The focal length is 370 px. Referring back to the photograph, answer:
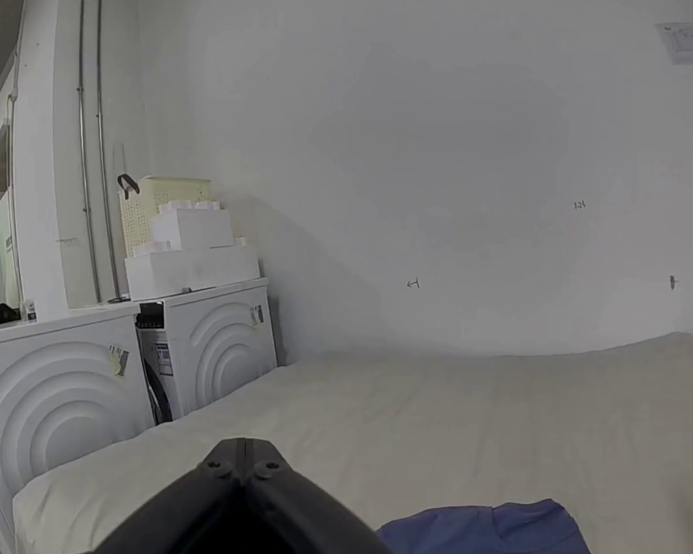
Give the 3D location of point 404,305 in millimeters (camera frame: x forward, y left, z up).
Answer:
(1416, -225, -107)

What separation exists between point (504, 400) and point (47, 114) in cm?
238.2

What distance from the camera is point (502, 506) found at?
16.78 inches

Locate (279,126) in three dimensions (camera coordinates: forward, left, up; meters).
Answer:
(1.558, 0.274, 0.682)

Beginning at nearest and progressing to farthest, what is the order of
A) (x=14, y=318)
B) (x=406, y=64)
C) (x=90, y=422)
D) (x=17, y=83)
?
(x=90, y=422)
(x=14, y=318)
(x=406, y=64)
(x=17, y=83)

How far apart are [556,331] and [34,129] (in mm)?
2773

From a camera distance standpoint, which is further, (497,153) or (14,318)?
(497,153)

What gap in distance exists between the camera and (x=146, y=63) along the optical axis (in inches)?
75.74

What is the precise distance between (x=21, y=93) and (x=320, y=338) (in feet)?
8.484

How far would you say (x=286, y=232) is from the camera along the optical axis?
5.278ft

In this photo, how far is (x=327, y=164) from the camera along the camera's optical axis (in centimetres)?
148.9

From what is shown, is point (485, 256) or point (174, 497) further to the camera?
point (485, 256)

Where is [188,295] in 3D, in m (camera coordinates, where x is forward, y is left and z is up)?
(1.122, 0.513, -0.062)

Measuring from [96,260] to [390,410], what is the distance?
1629mm

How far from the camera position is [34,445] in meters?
0.581

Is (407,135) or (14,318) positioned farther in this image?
(407,135)

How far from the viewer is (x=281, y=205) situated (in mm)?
1604

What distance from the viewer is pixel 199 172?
1.802 meters

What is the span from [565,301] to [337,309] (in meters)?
0.888

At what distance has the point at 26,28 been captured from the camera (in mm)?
1583

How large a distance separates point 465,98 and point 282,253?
3.282 ft

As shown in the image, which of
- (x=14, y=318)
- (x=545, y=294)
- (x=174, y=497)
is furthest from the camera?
(x=545, y=294)

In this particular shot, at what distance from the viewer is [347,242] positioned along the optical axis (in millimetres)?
1493
